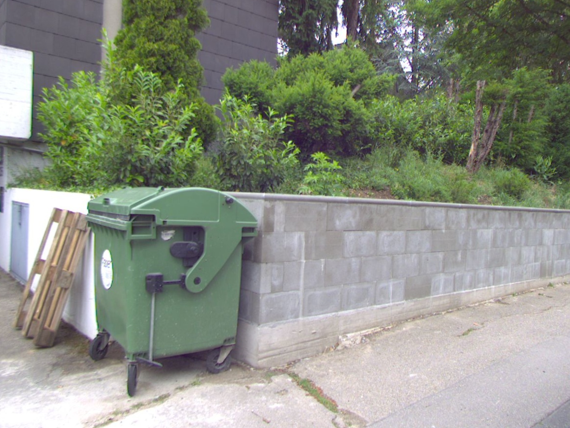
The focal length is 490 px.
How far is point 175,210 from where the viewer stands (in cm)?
346

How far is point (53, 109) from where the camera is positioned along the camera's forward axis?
24.3 feet

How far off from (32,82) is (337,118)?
4981 millimetres

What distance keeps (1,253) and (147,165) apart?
16.3 ft

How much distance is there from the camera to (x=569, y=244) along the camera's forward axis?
8083mm

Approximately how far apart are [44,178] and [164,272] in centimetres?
488

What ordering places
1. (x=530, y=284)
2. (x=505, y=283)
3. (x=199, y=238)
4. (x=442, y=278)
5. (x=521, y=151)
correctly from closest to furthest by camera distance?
(x=199, y=238), (x=442, y=278), (x=505, y=283), (x=530, y=284), (x=521, y=151)

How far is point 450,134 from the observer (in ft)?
38.9

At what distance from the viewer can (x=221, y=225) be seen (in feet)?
12.1

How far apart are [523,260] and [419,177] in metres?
2.19

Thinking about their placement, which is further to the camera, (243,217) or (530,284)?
(530,284)

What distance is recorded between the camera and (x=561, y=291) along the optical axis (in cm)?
714

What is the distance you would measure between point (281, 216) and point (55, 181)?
4.76m

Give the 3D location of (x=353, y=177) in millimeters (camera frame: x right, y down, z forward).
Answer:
(1110, -564, 7787)

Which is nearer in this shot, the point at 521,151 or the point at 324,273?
the point at 324,273

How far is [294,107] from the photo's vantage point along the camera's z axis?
703 centimetres

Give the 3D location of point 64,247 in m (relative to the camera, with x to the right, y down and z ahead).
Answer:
(-2.07, 0.30, 4.65)

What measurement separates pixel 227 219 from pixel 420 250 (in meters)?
2.64

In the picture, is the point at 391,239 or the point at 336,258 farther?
the point at 391,239

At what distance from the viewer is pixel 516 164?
12.2 meters

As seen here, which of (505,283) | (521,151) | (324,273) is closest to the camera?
(324,273)

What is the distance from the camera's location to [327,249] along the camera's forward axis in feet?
14.8

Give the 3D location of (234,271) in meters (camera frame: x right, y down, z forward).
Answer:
(-0.39, 0.44, 3.86)
